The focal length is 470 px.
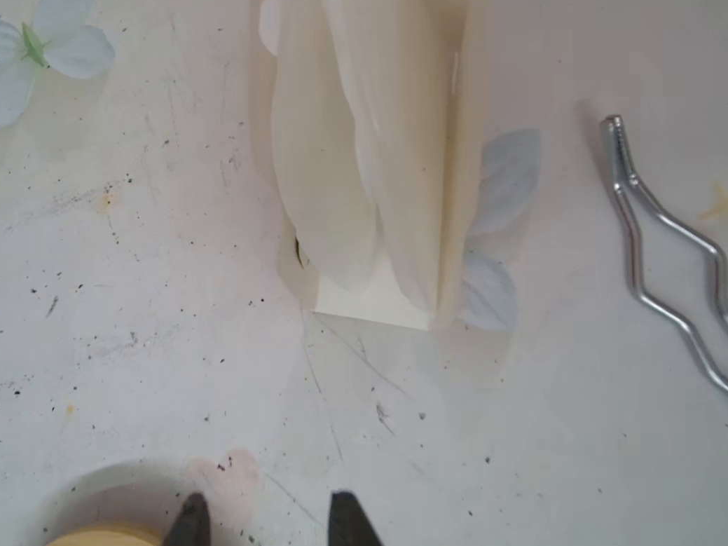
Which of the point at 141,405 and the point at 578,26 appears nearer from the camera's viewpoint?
the point at 141,405

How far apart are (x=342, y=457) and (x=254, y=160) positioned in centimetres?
13.8

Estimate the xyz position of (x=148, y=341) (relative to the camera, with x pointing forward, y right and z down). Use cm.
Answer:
(22.0, -10.9, 3.3)

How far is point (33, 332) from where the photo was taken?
220mm

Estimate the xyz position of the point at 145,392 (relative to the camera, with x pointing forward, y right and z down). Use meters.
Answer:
(0.218, -0.108, 0.055)

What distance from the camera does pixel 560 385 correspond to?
0.723 ft

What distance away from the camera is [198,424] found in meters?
0.22

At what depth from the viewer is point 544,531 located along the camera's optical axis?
0.21m

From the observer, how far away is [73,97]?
234mm

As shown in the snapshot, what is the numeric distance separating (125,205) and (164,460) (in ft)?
0.40

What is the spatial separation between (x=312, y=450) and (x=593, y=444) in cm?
11.5

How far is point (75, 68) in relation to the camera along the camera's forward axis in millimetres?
236

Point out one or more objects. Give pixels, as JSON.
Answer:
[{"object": "coffee filters", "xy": [343, 118]}]

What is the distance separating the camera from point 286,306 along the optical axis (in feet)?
0.73

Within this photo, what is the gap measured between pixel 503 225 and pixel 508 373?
0.06 m

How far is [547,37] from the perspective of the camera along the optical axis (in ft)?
0.78
